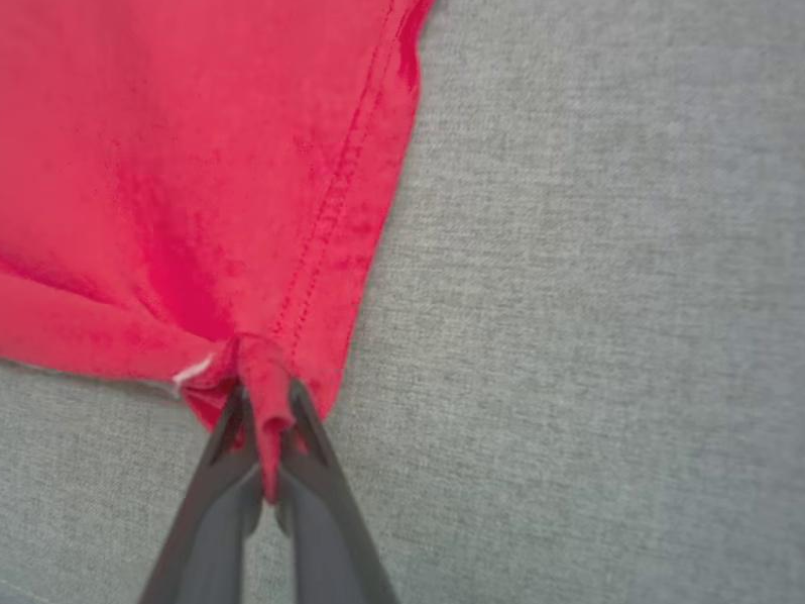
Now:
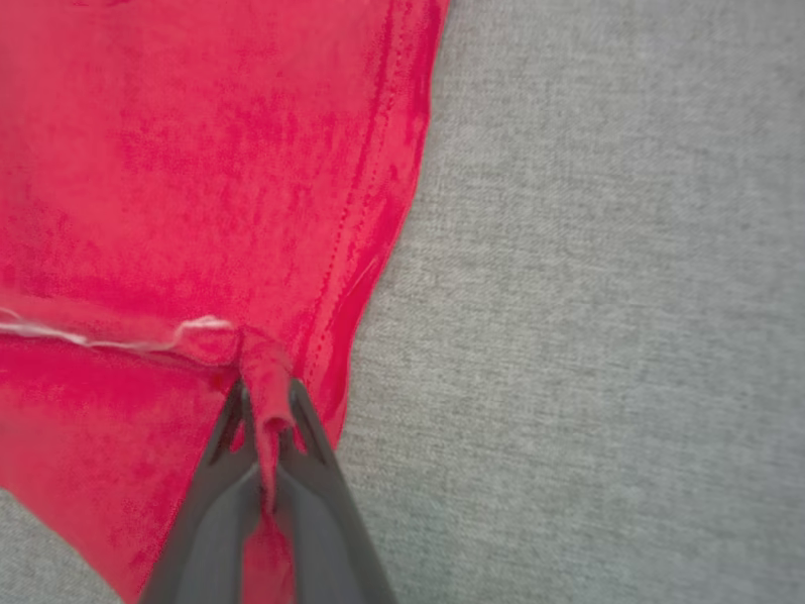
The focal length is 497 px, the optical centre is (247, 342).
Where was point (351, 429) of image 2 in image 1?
[416, 120]
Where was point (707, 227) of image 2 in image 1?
out of view
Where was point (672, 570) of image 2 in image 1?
[716, 182]
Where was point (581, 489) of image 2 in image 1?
[627, 131]
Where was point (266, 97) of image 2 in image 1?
out of view
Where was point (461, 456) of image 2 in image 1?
[517, 123]
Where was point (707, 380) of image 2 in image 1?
[727, 38]
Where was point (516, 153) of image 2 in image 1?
out of view
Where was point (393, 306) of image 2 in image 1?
[447, 22]
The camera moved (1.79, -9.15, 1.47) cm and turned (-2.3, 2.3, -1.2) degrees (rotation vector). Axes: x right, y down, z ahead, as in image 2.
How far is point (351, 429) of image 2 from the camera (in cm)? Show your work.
Same point in image 1: (416, 120)
Lens distortion: small
Corrected for the turn = (416, 120) rotated by (2.3, -2.3, 1.2) degrees = (402, 102)
Disparity in y = 102 - 429 = -327 px
Pixels from centre = 102 - 342 = -240 px
Depth = (focal length · move down - pixels from centre · move ahead) / disparity = (497 · (-9.15) - (-240) · 1.47) / (-327) = (-4547.55 - (-352.8)) / (-327) = -4194.75 / (-327) = 12.8 cm
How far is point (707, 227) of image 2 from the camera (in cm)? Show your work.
Same point in image 1: out of view, so can't triangulate
Depth ≈ 11.7 cm
